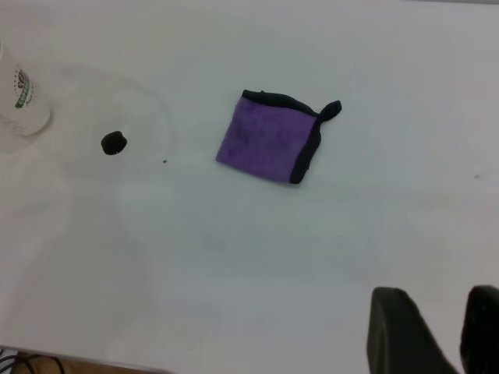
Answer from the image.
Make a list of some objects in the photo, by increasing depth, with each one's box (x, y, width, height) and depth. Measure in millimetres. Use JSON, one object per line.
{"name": "purple cloth", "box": [216, 97, 100, 86], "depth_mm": 593}
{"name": "white paper cup", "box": [0, 41, 51, 95], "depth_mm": 596}
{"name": "small black object", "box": [101, 131, 26, 24], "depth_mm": 611}

